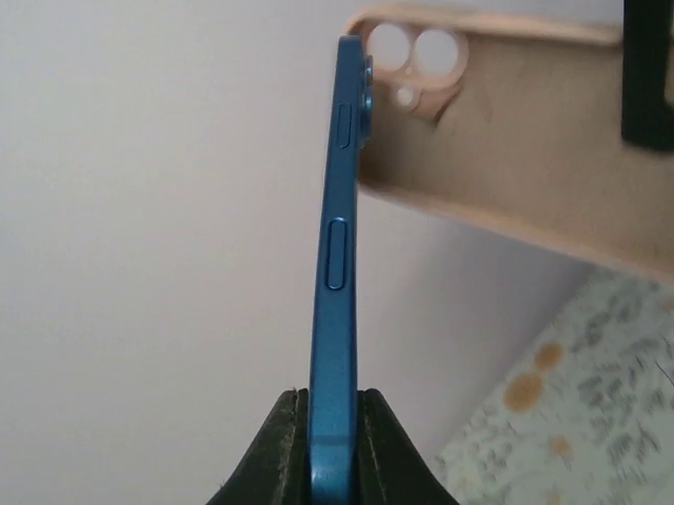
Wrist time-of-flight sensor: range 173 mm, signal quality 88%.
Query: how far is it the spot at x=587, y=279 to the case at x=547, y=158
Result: 33.3 cm or so.
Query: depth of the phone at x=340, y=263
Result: About 9.0 cm.
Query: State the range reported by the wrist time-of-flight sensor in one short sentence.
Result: The wrist time-of-flight sensor reports a range of 173 mm.
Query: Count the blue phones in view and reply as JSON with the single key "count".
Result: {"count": 1}
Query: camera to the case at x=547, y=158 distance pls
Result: I'd say 16.3 cm.
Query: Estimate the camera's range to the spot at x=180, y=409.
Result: 40.0 cm, roughly.
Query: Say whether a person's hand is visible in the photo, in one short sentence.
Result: No, there is no person's hand in view.
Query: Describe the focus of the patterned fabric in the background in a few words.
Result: Soft and slightly blurry
